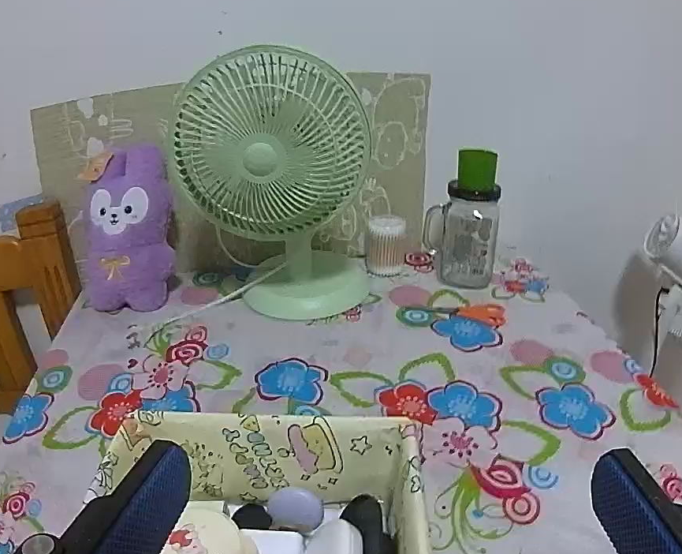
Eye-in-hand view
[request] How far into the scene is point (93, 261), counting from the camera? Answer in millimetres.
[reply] 601 millimeters
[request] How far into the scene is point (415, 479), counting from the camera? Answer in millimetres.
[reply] 251 millimeters
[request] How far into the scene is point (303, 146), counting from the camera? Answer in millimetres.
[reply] 463 millimeters
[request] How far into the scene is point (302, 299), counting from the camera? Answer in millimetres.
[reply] 603 millimeters
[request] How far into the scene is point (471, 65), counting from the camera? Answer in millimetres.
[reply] 659 millimeters
